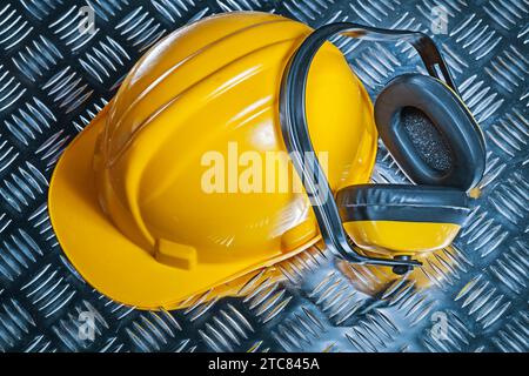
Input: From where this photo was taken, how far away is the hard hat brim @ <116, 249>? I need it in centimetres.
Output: The camera is separated from the hard hat brim @ <116, 249> by 84.5 cm.
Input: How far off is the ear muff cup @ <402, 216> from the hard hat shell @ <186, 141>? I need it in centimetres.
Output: The Euclidean distance from the hard hat shell @ <186, 141> to the ear muff cup @ <402, 216> measures 17.5 cm.
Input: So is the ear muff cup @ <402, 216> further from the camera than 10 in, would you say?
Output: Yes.
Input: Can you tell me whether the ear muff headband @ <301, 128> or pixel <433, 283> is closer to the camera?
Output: Between the ear muff headband @ <301, 128> and pixel <433, 283>, the one more in the foreground is the ear muff headband @ <301, 128>.
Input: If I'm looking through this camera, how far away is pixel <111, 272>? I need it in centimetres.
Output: Along the camera's viewing axis, pixel <111, 272> is 84.9 cm out.
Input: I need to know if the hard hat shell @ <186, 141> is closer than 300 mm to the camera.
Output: No.
